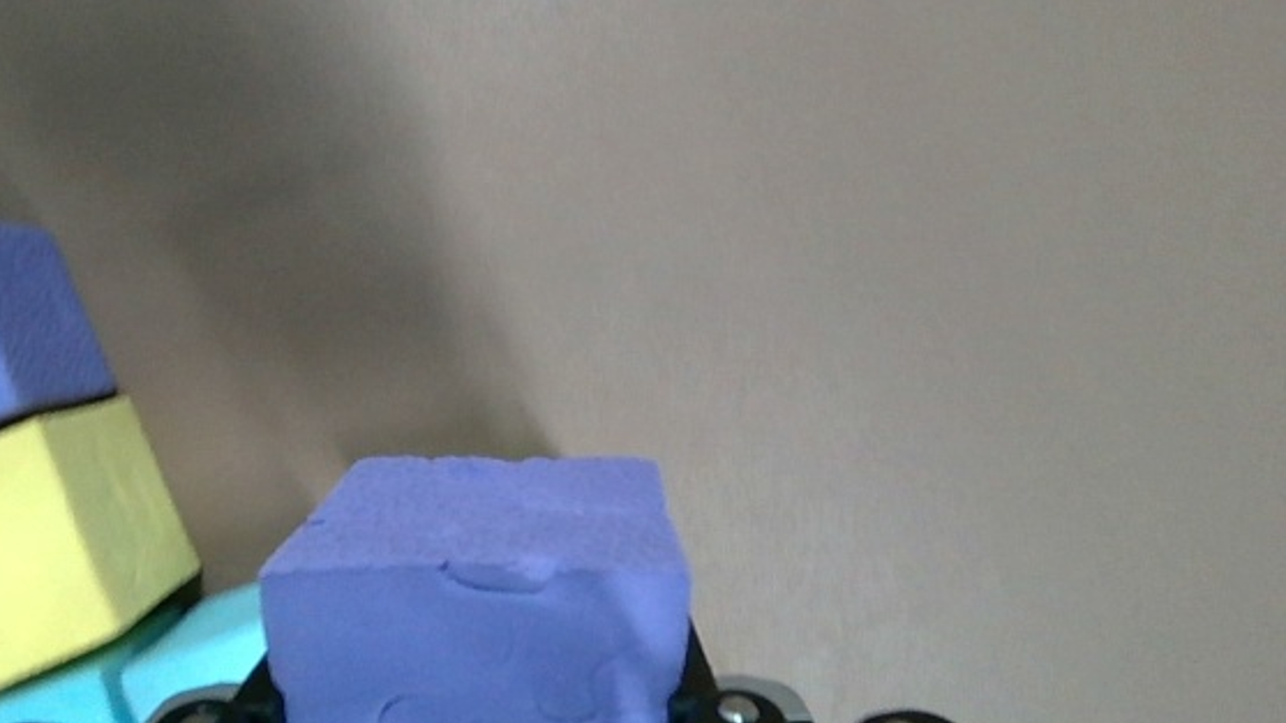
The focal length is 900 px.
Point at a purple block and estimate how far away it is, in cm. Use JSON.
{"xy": [479, 627], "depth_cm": 11.6}
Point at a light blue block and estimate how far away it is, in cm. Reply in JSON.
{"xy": [215, 645], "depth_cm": 24.8}
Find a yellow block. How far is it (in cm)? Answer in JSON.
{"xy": [21, 548], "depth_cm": 24.6}
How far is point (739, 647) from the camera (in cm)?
30.7
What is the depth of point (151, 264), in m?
0.30
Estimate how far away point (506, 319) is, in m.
0.31
